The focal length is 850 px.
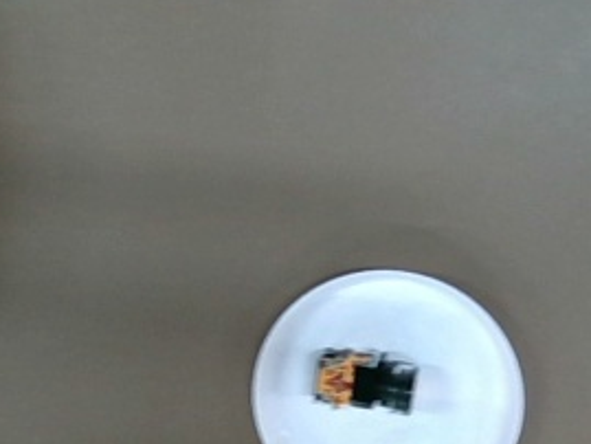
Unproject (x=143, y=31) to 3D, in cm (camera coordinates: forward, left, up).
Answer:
(58.7, 10.0, 12.6)

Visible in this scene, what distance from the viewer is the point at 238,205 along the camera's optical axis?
59.2cm

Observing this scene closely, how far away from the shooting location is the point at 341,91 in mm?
569

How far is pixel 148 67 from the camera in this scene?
1.935 feet

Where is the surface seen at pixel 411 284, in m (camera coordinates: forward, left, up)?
(0.567, -0.079, -0.043)

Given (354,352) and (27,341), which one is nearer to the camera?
(354,352)

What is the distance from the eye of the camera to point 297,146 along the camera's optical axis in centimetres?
57.9

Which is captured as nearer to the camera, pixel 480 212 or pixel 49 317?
pixel 480 212

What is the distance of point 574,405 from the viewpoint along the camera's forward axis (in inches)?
22.37

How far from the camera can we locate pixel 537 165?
553 mm

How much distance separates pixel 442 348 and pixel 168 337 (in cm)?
19.6

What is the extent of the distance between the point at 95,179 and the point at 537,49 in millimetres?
310

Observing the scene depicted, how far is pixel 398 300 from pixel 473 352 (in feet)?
0.21

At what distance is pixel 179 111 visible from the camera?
590 millimetres

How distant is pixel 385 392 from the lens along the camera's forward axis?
22.25 inches

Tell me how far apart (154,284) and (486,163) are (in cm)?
24.5

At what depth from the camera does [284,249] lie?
590mm

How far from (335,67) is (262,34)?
0.05 meters

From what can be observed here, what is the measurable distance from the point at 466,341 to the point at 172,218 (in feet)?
0.72

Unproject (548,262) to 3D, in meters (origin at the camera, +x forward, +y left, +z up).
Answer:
(0.559, -0.170, -0.027)
